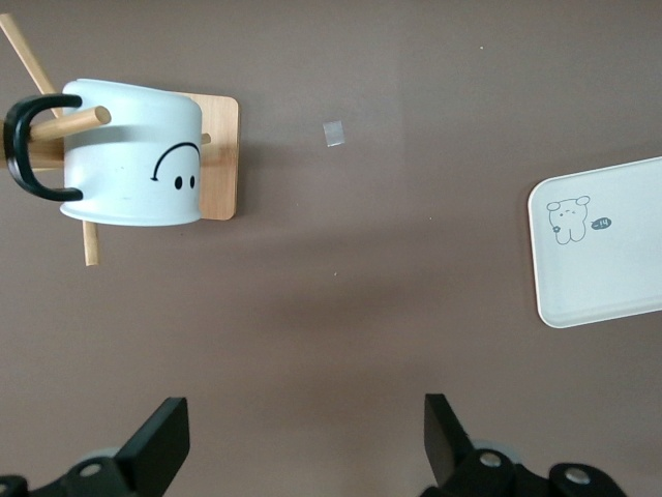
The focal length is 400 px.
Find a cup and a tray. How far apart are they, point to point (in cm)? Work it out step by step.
Cup: at (131, 168), depth ~ 23.9 cm
Tray: at (594, 220), depth ~ 55.2 cm
Difference in the image plane ~ 48.2 cm
Depth difference = 55.2 - 23.9 = 31.3 cm
Total distance = sqrt(difference in the image plane**2 + depth difference**2) = sqrt(48.2**2 + 31.3**2) = 57.5 cm
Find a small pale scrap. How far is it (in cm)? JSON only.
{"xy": [334, 134], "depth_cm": 52.8}
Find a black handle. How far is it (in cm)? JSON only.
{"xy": [19, 116], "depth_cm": 20.6}
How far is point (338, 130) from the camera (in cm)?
52.7
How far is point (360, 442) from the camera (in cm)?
61.8
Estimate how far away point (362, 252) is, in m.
0.559
